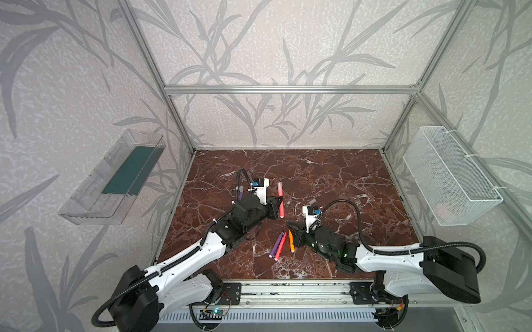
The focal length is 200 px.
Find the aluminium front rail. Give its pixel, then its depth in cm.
(254, 294), 76.5 cm
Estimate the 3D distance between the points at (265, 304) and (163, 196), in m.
0.68
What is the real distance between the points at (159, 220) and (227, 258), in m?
0.39
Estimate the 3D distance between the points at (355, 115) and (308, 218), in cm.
69.1
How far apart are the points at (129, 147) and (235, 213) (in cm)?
52.1
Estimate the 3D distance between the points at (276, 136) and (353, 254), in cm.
79.7
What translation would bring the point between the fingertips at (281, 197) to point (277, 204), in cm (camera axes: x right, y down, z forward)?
-1.2, 2.1, -2.8
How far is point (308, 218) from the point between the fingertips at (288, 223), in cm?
10.9
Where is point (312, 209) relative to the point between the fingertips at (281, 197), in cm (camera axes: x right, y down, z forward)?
10.7, 2.9, -8.2
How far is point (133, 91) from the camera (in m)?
0.80
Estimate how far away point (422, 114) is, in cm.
97.7
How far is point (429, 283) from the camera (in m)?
0.50
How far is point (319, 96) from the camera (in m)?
1.02
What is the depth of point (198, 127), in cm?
115.6
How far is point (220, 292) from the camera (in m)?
0.68
